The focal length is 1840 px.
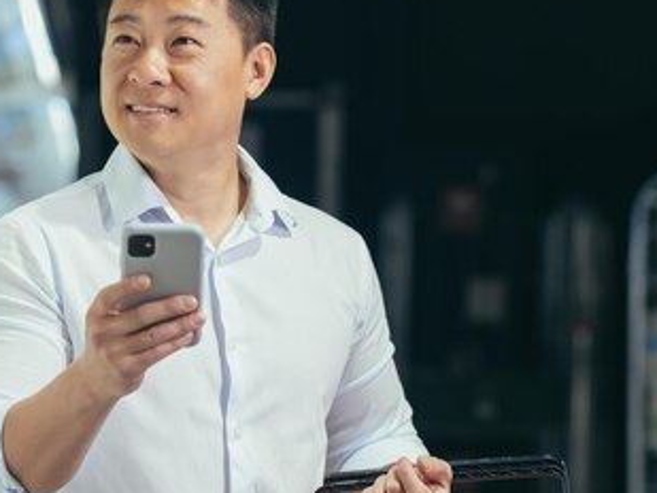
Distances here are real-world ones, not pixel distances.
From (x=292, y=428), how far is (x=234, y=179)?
0.34 metres

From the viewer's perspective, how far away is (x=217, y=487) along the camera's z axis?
2.18m

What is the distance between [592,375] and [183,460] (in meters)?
6.82

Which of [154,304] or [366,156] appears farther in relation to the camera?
[366,156]

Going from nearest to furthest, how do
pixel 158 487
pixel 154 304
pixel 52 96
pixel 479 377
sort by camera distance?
pixel 154 304, pixel 158 487, pixel 52 96, pixel 479 377

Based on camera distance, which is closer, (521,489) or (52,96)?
(52,96)

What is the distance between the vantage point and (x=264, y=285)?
90.0 inches

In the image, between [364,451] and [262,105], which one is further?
[262,105]

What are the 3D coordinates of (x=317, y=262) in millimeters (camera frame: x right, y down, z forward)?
(-14, 21, 2375)

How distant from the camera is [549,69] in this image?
9389 mm

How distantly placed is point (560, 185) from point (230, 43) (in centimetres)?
718

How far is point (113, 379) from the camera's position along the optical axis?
5.97 ft

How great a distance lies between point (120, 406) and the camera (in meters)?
2.16

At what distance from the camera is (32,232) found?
217cm

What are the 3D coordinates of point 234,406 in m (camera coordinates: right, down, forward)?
(-0.11, 0.19, 2.21)

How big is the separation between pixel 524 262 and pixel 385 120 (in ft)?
3.26

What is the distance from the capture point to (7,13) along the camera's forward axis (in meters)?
5.22

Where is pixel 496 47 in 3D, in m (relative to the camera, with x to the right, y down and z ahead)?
(0.85, -1.01, 9.43)

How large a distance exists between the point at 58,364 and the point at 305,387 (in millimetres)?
334

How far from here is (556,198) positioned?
30.5 feet

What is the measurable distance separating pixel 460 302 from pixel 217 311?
7.08 m

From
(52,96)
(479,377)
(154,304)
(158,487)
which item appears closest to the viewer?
(154,304)

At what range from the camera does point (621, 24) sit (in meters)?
9.36
